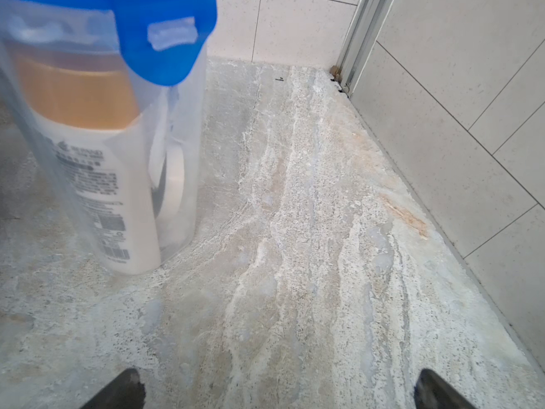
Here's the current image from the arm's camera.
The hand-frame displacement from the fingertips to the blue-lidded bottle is 0.047 m to the left, 0.096 m up and 0.026 m forward.
